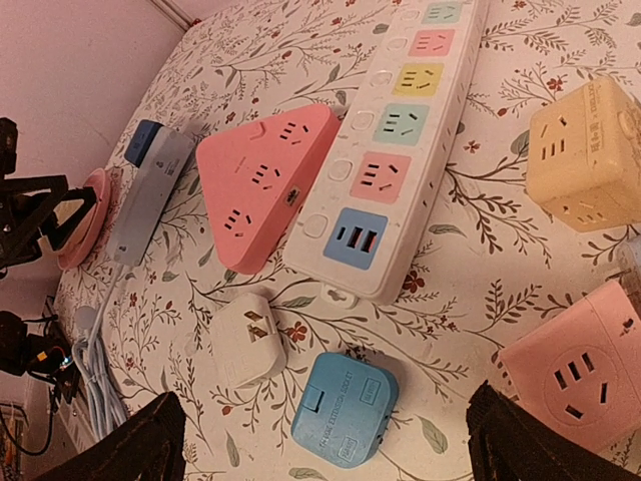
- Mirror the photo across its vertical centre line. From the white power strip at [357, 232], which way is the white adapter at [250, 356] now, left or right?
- Right.
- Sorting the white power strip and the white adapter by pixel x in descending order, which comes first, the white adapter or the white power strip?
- The white power strip.
